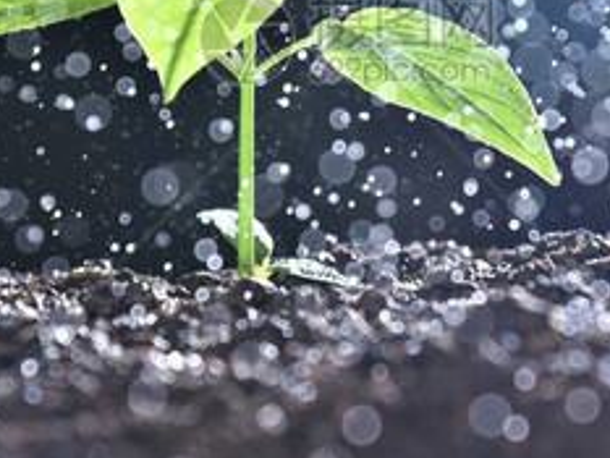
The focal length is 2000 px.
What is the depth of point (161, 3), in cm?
24.5
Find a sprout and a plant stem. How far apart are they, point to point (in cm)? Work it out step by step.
Sprout: pixel (226, 9), depth ≈ 24.6 cm
Plant stem: pixel (247, 160), depth ≈ 28.1 cm
Difference in the image plane ≈ 2.1 cm
Depth difference = 28.1 - 24.6 = 3.5 cm
Distance = √(difference in the image plane² + depth difference²) = √(2.1² + 3.5²) = 4.1 cm
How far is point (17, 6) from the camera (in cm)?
28.1
